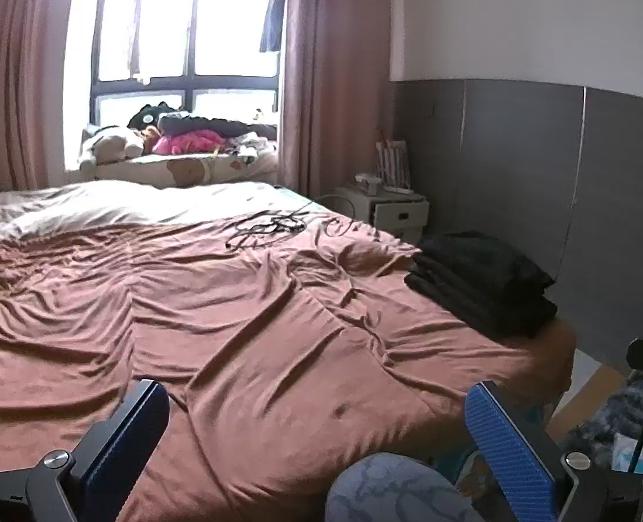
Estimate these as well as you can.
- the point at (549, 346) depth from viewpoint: 0.59 metres
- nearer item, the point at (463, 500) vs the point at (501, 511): The point at (463, 500)
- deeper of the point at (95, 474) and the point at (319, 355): The point at (319, 355)
